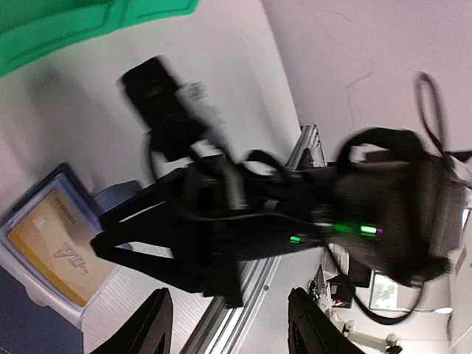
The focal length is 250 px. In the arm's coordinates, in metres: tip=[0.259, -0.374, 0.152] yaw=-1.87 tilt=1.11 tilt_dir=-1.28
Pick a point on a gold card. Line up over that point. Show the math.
Gold card: at (53, 236)
Where the gripper would land: (76, 248)
Gap right in the image ≈ -0.018 m
Gap up in the image ≈ 0.010 m
Image right, in the arm's axes = (cos(yaw), sin(yaw)) = (cos(-1.87), sin(-1.87)) = (-0.295, -0.956)
Image up, in the arm's axes = (-sin(yaw), cos(yaw)) = (0.956, -0.295)
Move = gap right × image right + gap up × image up = -0.018 × (-0.295, -0.956) + 0.010 × (0.956, -0.295) = (0.015, 0.014) m
New position = tip + move = (0.259, -0.374) + (0.015, 0.014) = (0.274, -0.360) m
Distance to move = √(0.015² + 0.014²) = 0.021 m
Lined up before the move (within 0.02 m)? 0.021 ≥ 0.02, so no
